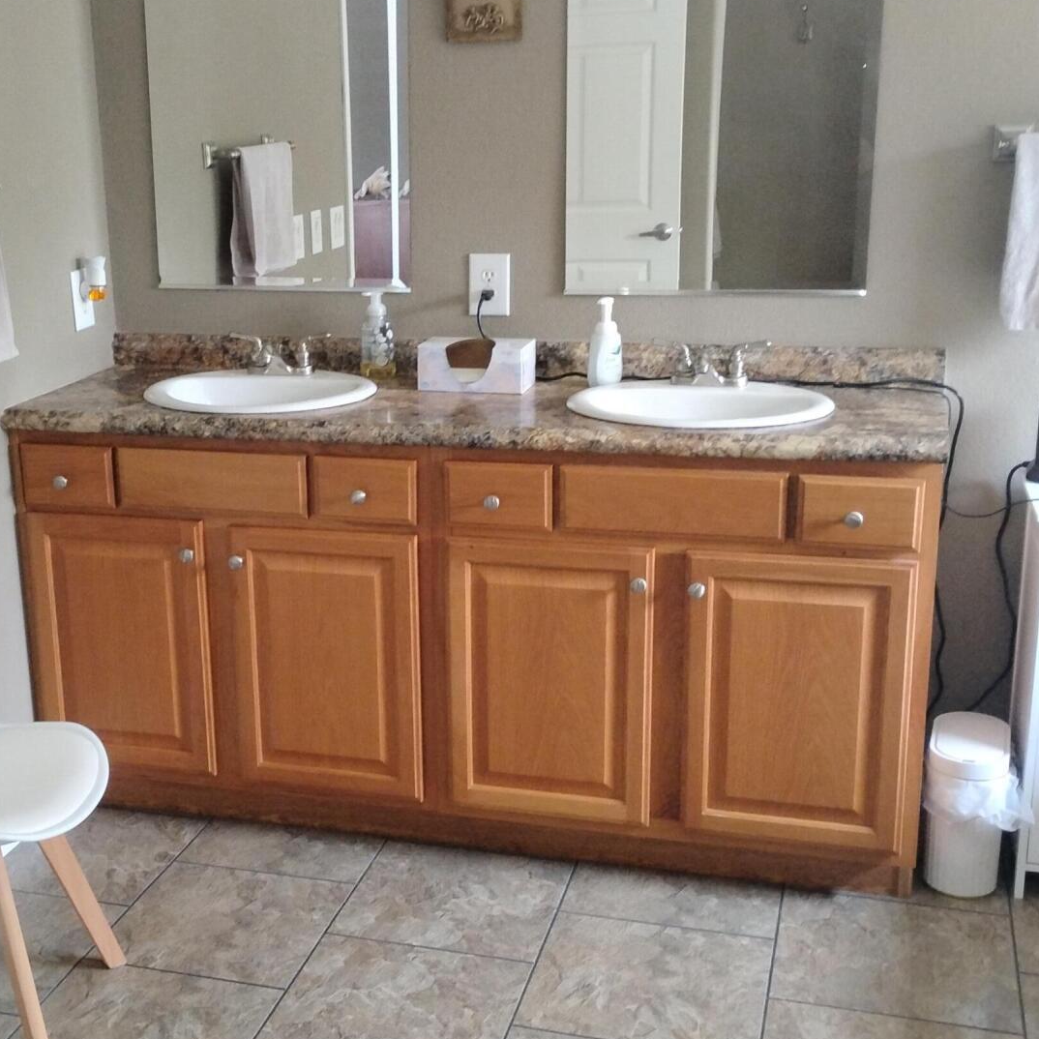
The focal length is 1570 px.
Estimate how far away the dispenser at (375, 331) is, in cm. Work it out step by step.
Edge pixels: (378, 290), (378, 382)
Physical span ≈ 20.0 cm
Span in the image = 382 - 290 = 92 px
Distance = focal length * physical span / span in the image = 1570 * 20.0 / 92 = 341.3 cm
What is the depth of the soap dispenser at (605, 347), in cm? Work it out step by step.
Edge pixels: (605, 296), (604, 387)
Physical span ≈ 19.1 cm
Span in the image = sqrt((605 - 604)^2 + (387 - 296)^2) = 91 px
Distance = focal length * physical span / span in the image = 1570 * 19.1 / 91 = 329.5 cm
